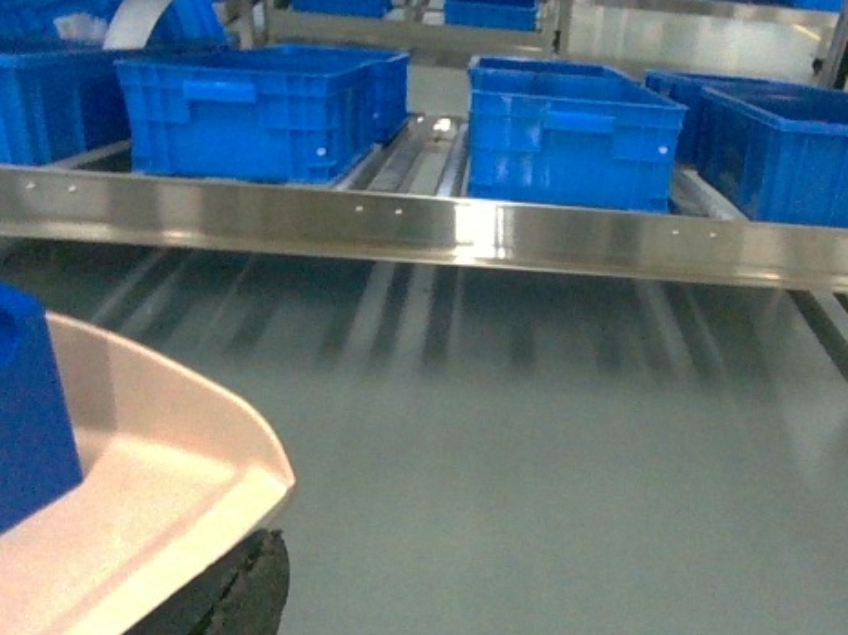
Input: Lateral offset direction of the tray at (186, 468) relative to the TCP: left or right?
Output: I'd say left.
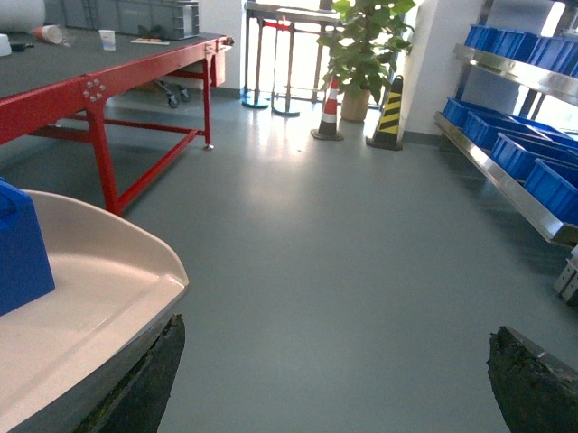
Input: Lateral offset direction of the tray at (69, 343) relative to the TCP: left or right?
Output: I'd say left.
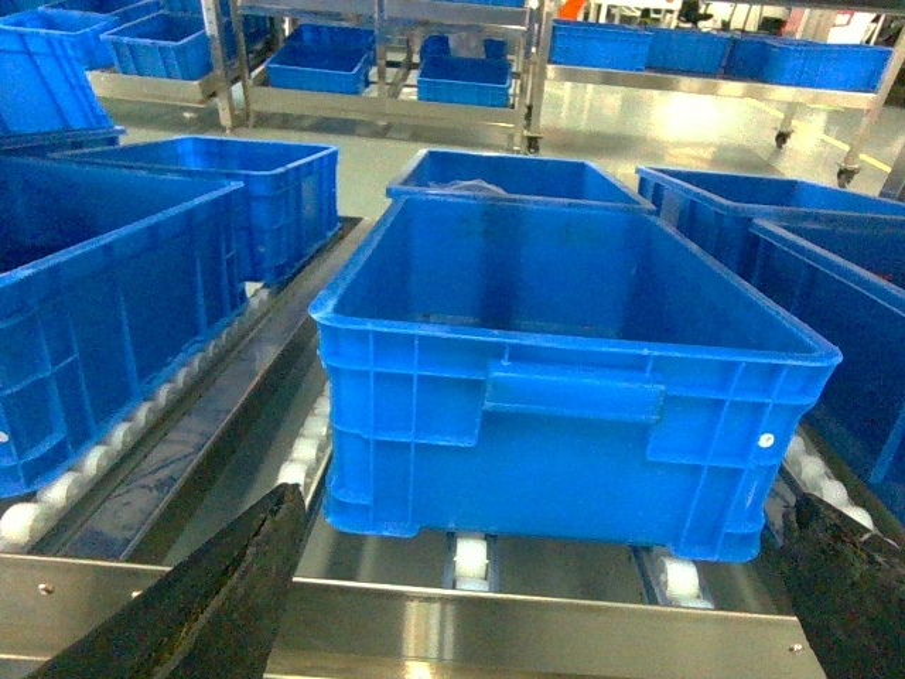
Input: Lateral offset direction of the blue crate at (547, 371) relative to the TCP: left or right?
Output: I'd say right.
